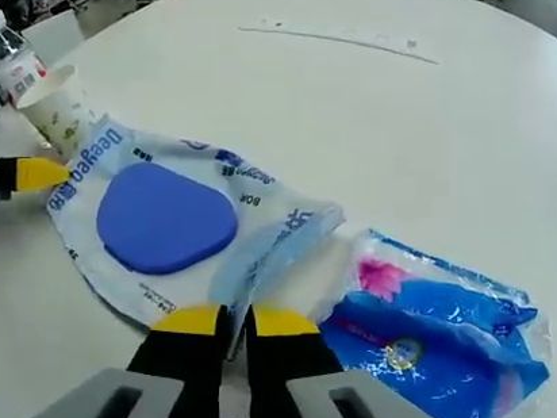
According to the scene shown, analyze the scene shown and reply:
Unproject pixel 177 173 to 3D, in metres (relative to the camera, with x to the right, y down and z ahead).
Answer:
(-0.072, -0.025, 0.193)

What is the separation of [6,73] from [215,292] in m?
0.294

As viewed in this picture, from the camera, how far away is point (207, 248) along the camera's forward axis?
0.157 meters

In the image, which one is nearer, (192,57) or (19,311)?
(19,311)

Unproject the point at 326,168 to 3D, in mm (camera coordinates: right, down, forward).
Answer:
(35, -28, 201)

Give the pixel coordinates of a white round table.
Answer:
[436, 94]

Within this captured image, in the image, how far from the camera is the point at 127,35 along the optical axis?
443 millimetres

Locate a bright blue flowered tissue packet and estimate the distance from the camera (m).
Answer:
[436, 340], 0.106 m

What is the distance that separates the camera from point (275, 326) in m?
0.099

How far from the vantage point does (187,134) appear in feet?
0.767

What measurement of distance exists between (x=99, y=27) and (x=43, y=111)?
14.165 feet

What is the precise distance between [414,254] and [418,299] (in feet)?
0.099

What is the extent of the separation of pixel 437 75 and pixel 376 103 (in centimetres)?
11.3

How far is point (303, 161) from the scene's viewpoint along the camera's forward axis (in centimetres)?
20.5

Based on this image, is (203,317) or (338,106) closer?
(203,317)

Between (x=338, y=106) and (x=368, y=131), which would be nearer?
(x=368, y=131)

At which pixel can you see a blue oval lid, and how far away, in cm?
(172, 215), 17.1 cm

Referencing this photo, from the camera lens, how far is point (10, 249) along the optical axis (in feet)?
0.558

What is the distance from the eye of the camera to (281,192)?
0.579 feet

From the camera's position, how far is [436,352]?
107 millimetres
